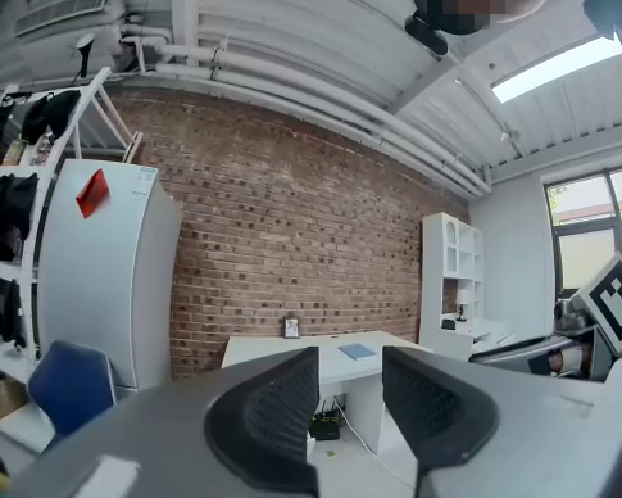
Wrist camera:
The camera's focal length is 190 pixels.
Question: How far into the scene is the desk seen at (325, 347), counting from the camera?
[A] 1.14m [B] 0.65m
Answer: A

Question: Which one is more distant from the lens: the surface at (353, 182) or the surface at (468, 190)?
[A] the surface at (353, 182) [B] the surface at (468, 190)
Answer: B

Question: Judging from the image, how far is the surface at (272, 86) from the surface at (503, 108)?
[A] 4.03m [B] 2.09m
Answer: B

Question: Depth check: is the surface at (243, 198) in front of the surface at (516, 270) from the camera's point of view?
[A] Yes [B] No
Answer: A

